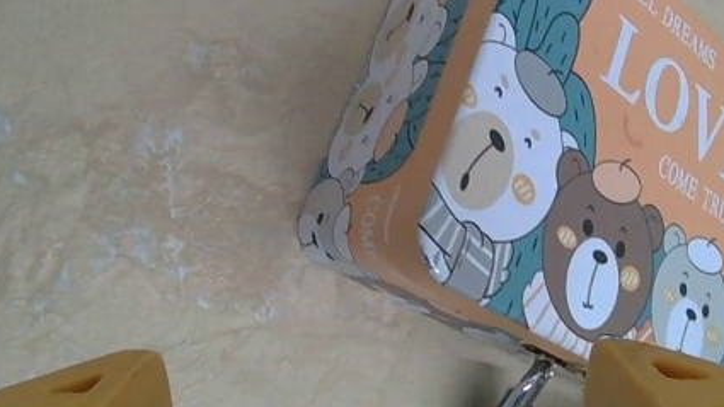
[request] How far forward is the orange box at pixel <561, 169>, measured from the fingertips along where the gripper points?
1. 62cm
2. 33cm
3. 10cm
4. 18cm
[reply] 3
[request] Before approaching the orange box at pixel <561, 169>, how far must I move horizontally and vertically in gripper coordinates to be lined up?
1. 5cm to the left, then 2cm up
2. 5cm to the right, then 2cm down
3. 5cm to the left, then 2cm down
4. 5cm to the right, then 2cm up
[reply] 2
